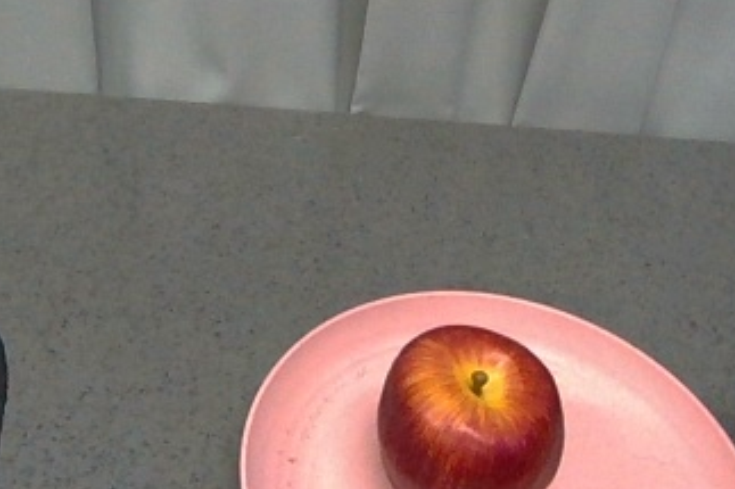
Measured in the wrist cam image, the apple's vertical distance from the end effector's aim line is 195 mm down.
I need to move sideways to line up with the apple, and the move is 62 mm right.
The along-axis distance from the fingertips to the apple works out to 190 mm.
